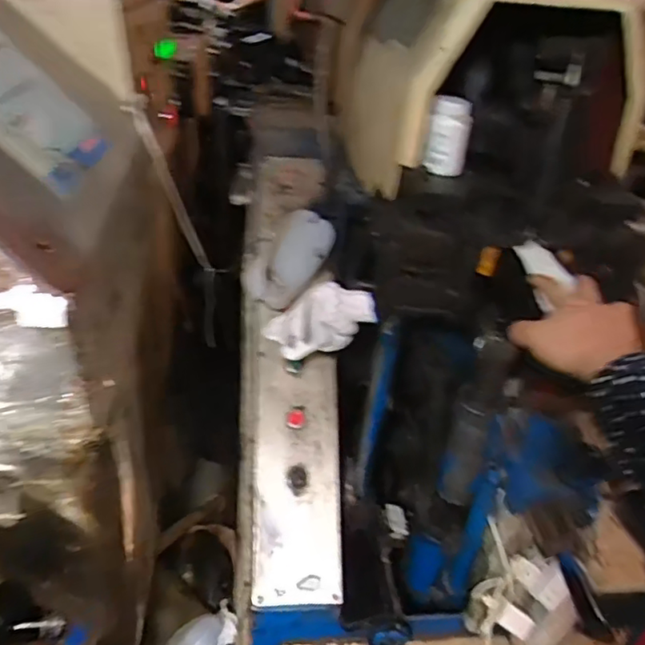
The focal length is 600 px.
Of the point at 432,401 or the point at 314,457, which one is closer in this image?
the point at 314,457

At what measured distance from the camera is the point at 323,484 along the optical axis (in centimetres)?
91.7

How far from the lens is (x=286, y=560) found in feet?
2.880

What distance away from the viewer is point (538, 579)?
90.3 centimetres

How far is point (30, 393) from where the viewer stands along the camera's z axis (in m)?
0.511

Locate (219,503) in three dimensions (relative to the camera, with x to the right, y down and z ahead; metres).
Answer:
(-0.262, 0.462, 1.523)

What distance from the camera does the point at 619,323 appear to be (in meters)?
0.516

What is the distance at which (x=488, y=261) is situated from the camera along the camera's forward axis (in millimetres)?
744

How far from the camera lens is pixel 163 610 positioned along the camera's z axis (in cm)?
103.2

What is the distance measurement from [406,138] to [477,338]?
0.290 m

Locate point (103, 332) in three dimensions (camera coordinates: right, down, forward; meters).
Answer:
(-0.209, 0.010, 0.570)

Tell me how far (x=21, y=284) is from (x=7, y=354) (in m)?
0.066

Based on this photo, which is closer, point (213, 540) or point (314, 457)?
point (314, 457)

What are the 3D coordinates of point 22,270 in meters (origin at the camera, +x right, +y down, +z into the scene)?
(-0.229, -0.040, 0.456)

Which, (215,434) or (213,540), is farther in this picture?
(215,434)

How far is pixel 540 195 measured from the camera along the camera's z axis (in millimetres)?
725

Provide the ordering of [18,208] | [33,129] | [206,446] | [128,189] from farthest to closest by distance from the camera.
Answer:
1. [206,446]
2. [128,189]
3. [33,129]
4. [18,208]

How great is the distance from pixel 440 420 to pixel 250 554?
395 millimetres

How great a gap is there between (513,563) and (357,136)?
74.2 cm

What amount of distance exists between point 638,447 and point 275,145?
3.411ft

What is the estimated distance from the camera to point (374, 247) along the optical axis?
78.9 centimetres

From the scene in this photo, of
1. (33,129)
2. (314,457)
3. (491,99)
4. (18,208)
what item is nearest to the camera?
(18,208)

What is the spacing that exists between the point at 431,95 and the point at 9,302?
532mm
